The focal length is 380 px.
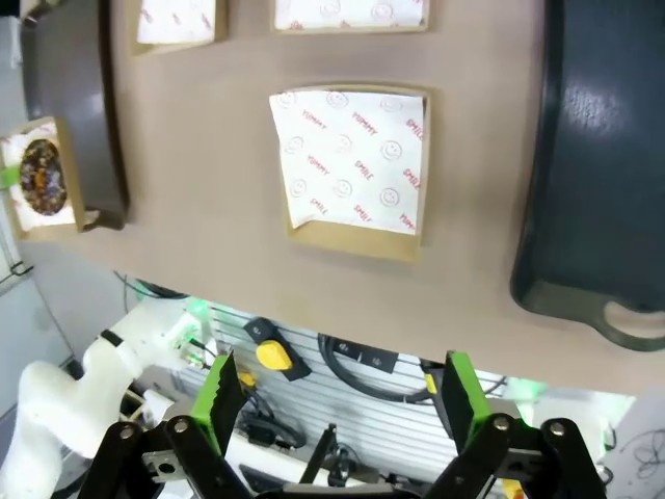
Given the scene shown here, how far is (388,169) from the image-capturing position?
12.73 inches

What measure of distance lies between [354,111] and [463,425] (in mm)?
262

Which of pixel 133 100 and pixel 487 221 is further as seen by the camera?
pixel 133 100

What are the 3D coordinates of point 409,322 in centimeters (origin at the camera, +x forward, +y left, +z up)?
(39.0, -7.6, -6.8)

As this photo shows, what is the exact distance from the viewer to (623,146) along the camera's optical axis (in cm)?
22.8

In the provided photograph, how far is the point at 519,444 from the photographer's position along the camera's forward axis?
0.291 ft

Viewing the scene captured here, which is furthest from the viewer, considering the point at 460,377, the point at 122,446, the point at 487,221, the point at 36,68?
the point at 36,68

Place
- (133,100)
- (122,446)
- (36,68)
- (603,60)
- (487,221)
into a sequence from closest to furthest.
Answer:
(122,446)
(603,60)
(487,221)
(133,100)
(36,68)

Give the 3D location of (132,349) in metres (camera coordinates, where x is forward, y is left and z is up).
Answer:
(0.647, 0.400, -0.179)

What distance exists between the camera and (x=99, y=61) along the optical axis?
0.367m

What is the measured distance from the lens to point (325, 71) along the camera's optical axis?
0.993 ft

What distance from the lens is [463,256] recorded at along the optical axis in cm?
33.2

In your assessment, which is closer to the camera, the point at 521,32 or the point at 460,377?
the point at 460,377

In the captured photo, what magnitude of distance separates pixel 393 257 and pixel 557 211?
15.0 centimetres

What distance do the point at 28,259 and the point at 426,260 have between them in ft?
13.448

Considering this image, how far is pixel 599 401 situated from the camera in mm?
455

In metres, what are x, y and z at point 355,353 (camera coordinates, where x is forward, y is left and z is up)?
(0.630, -0.031, -0.164)

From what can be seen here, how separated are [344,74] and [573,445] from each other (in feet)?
1.008

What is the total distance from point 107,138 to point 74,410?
448mm

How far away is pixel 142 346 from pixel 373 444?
522 millimetres

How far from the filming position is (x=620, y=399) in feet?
1.436

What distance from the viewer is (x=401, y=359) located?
1.973 ft

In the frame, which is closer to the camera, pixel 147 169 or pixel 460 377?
pixel 460 377
